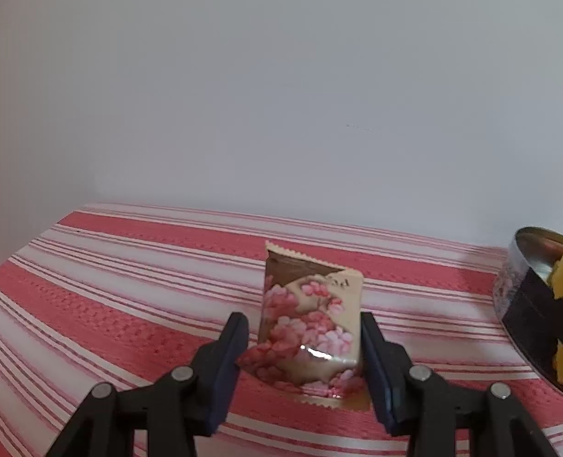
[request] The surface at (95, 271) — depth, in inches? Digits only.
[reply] 10.7
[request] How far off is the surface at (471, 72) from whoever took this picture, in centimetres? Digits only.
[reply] 27.2
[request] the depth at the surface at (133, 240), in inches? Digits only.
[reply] 13.2
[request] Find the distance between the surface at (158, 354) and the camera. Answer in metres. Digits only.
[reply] 0.184
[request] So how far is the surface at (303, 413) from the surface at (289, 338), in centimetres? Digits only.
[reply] 9.4
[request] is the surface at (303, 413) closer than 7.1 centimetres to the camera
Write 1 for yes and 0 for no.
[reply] 0
